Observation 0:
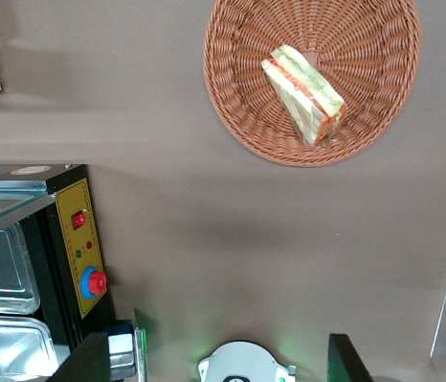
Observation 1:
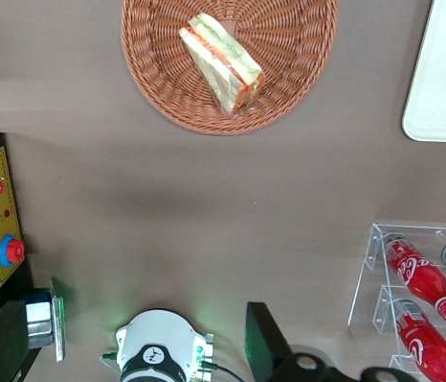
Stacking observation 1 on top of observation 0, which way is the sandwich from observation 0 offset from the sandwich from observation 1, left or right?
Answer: Right.
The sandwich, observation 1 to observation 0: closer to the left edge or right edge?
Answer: Right edge.
